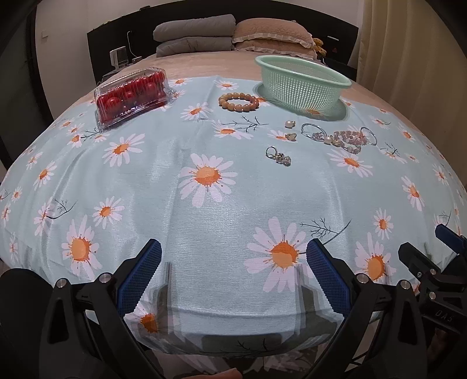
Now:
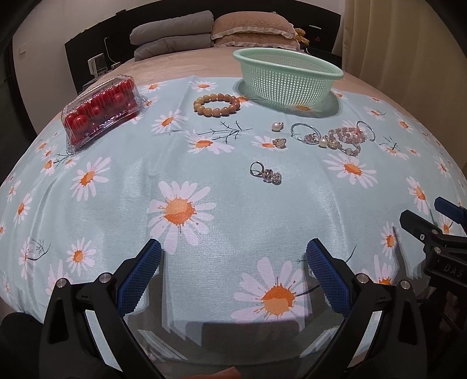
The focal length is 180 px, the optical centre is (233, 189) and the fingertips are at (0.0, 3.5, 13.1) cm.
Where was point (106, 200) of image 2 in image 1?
[138, 167]
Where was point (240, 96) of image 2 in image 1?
[259, 97]
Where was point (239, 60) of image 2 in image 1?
[260, 65]
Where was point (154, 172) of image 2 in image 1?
[186, 146]
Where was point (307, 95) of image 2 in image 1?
[317, 101]
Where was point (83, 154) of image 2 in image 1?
[112, 132]
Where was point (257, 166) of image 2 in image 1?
[272, 150]
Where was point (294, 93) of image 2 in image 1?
[306, 98]
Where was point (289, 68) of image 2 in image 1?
[304, 76]
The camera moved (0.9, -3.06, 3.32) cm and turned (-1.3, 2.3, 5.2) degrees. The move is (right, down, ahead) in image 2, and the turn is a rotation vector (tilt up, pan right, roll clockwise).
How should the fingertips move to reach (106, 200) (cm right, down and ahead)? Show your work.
In image 1: (138, 167)
Lens distortion: too large to triangulate
Depth ≈ 14.2 cm
Right of the camera ≈ -12.2 cm
Down from the camera ≈ 1.0 cm
From the fingertips = (right, down, depth) − fingertips = (-12.2, 1.0, 14.2) − (0.0, 3.5, 13.1) = (-12.2, -2.5, 1.1) cm
Is that point where the fingertips would close? no
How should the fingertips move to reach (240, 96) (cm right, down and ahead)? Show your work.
In image 1: (259, 97)
Lens distortion: too large to triangulate
Depth ≈ 28.3 cm
Right of the camera ≈ 1.2 cm
Down from the camera ≈ -16.2 cm
From the fingertips = (right, down, depth) − fingertips = (1.2, -16.2, 28.3) − (0.0, 3.5, 13.1) = (1.2, -19.7, 15.2) cm
Is that point where the fingertips would close? no
